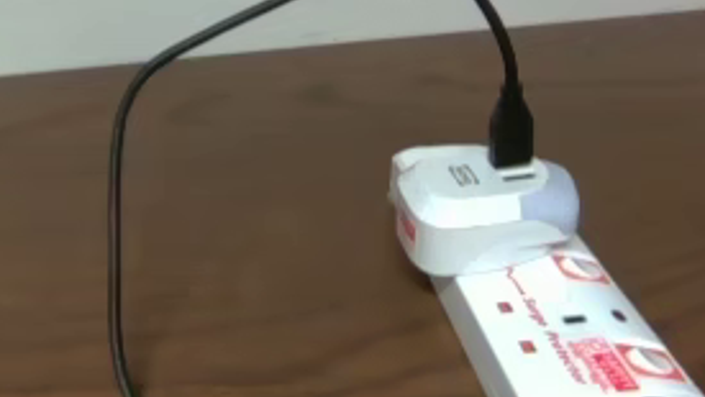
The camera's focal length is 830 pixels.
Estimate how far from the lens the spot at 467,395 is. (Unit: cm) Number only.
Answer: 32.4
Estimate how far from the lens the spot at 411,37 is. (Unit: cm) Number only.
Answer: 61.7
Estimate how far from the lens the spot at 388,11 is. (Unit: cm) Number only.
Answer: 62.3
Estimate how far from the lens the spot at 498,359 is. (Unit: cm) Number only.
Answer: 31.7
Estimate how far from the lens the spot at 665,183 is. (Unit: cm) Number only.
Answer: 45.8
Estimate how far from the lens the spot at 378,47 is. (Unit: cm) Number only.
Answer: 60.6
